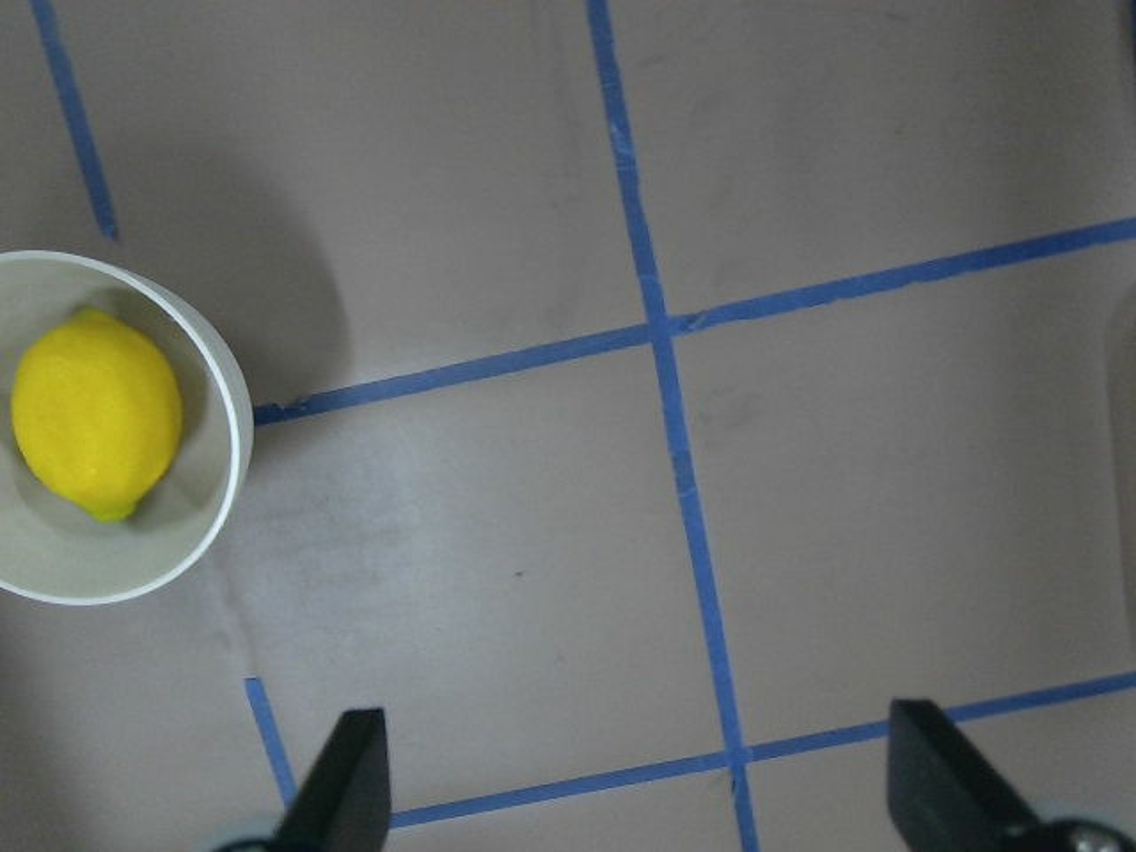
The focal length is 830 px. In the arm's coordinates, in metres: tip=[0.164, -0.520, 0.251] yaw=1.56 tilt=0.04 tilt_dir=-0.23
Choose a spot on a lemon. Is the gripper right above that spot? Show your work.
Lemon: pixel (96, 400)
Where the gripper would land: (601, 462)
Gap right in the picture: about -0.214 m
Gap up in the picture: about 0.045 m
Picture right, in the arm's axes = (cos(yaw), sin(yaw)) = (cos(1.56), sin(1.56)) = (0.011, 1.000)
Picture up, in the arm's axes = (-sin(yaw), cos(yaw)) = (-1.000, 0.011)
Move = gap right * picture right + gap up * picture up = -0.214 * (0.011, 1.000) + 0.045 * (-1.000, 0.011) = (-0.047, -0.214) m
Target = tip + move = (0.164, -0.520) + (-0.047, -0.214) = (0.117, -0.734) m
Length of the move = sqrt((-0.047)^2 + (-0.214)^2) = 0.219 m
Lined up (within 0.02 m)? 0.219 >= 0.02, so no
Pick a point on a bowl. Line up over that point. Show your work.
Bowl: pixel (61, 558)
Where the gripper would land: (601, 462)
Gap right in the picture: about -0.247 m
Gap up in the picture: about -0.028 m
Picture right, in the arm's axes = (cos(yaw), sin(yaw)) = (cos(1.56), sin(1.56)) = (0.011, 1.000)
Picture up, in the arm's axes = (-sin(yaw), cos(yaw)) = (-1.000, 0.011)
Move = gap right * picture right + gap up * picture up = -0.247 * (0.011, 1.000) + (-0.028) * (-1.000, 0.011) = (0.025, -0.247) m
Target = tip + move = (0.164, -0.520) + (0.025, -0.247) = (0.189, -0.767) m
Length of the move = sqrt(0.025^2 + (-0.247)^2) = 0.248 m
Lined up before the move (within 0.02 m)? 0.248 >= 0.02, so no
